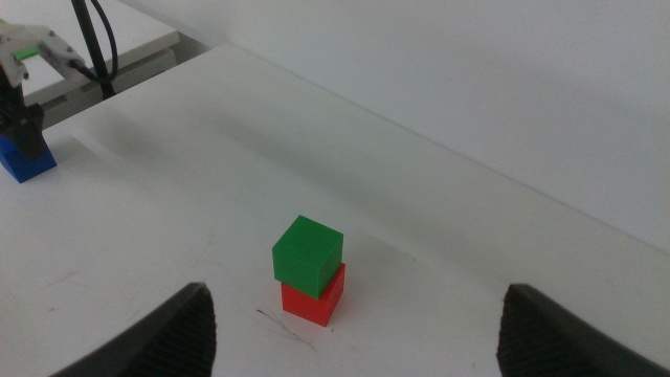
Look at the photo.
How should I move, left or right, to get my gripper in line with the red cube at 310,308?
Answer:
left
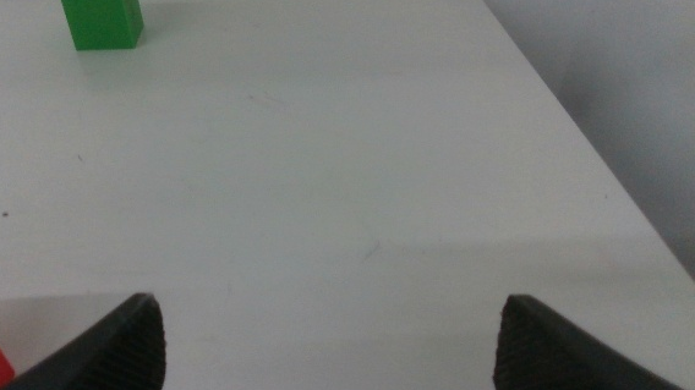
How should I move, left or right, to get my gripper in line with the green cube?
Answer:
left
